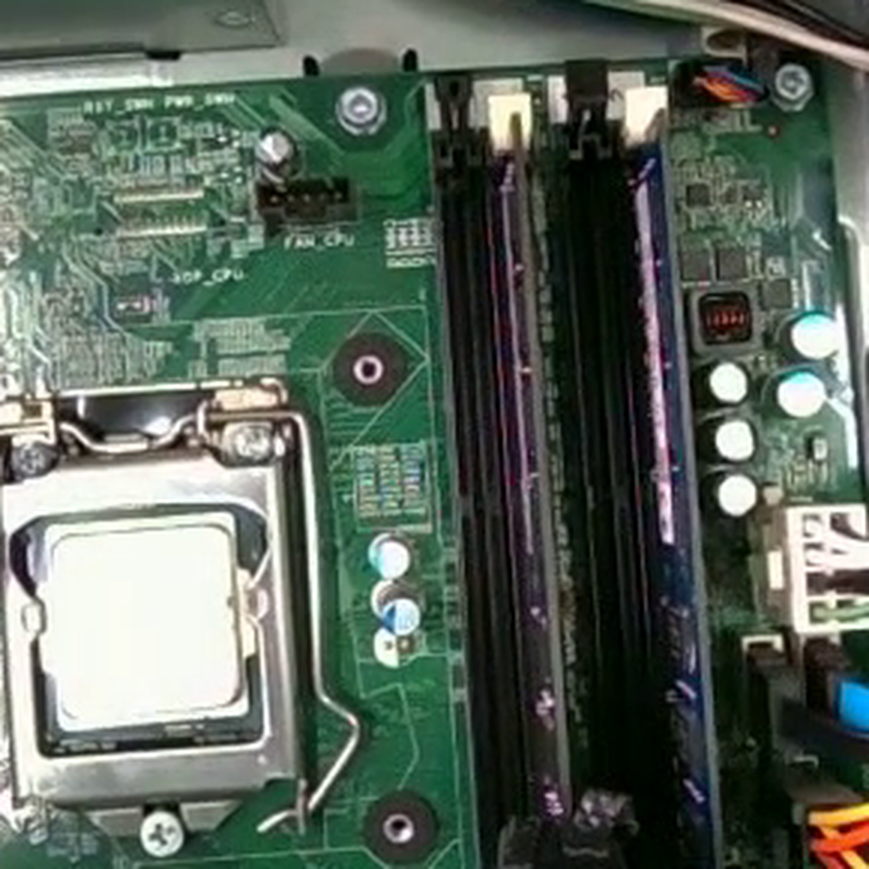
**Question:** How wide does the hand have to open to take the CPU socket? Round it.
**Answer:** 5 centimetres

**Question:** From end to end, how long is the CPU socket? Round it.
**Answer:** 7 centimetres

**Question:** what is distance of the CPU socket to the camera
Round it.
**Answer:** 19 centimetres

